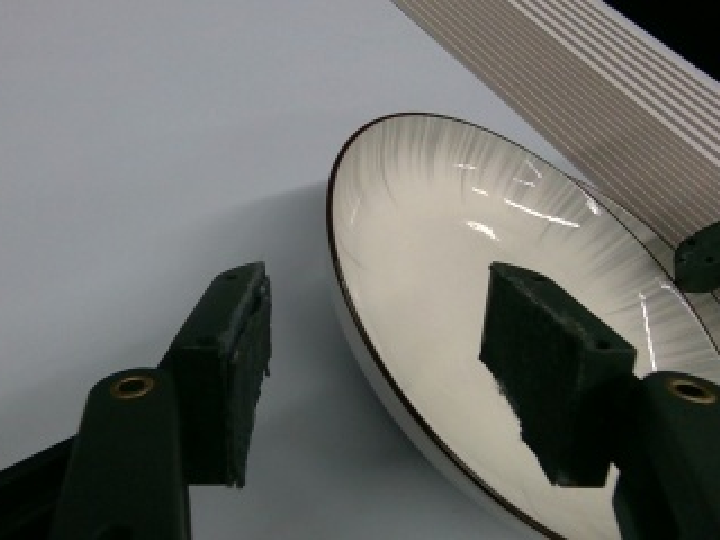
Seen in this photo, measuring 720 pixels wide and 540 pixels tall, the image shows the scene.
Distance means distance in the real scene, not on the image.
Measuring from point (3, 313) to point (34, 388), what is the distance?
0.108ft

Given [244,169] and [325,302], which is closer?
[325,302]

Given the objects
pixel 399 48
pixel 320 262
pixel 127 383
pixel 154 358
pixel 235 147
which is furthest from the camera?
pixel 399 48

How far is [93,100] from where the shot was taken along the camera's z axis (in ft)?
0.815

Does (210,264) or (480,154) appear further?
(480,154)

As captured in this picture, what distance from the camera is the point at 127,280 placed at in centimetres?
19.7

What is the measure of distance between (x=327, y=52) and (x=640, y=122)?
0.897ft

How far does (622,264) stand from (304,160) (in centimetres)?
17.2

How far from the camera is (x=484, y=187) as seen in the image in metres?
0.252

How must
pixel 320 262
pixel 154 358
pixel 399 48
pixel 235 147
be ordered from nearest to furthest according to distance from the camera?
pixel 154 358, pixel 320 262, pixel 235 147, pixel 399 48

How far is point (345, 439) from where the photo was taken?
188mm

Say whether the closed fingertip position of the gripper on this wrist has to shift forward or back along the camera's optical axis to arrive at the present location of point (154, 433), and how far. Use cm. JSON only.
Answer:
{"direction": "back", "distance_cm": 5.3}

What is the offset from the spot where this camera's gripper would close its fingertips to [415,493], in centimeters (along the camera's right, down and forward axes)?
(1.7, 7.7, 7.1)

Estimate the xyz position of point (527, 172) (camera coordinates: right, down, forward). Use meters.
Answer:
(0.086, -0.050, 0.256)

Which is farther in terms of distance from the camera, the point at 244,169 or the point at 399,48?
the point at 399,48

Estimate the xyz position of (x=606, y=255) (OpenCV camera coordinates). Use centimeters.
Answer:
(12.4, -0.7, 25.2)

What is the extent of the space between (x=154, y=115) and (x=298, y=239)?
0.106m

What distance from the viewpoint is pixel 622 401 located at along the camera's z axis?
73 millimetres

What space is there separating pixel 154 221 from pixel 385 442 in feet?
0.457

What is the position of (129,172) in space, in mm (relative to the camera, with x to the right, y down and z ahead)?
(-111, -47, 229)

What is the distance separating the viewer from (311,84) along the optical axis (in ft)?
1.029

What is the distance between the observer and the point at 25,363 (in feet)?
0.545

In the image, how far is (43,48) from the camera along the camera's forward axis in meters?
0.259

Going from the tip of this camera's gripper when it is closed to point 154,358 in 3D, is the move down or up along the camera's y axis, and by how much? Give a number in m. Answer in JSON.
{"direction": "down", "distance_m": 0.026}

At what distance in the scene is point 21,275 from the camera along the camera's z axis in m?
0.183

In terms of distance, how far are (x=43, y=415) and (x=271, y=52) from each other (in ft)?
0.842

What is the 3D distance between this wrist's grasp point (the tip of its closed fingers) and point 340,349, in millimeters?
101
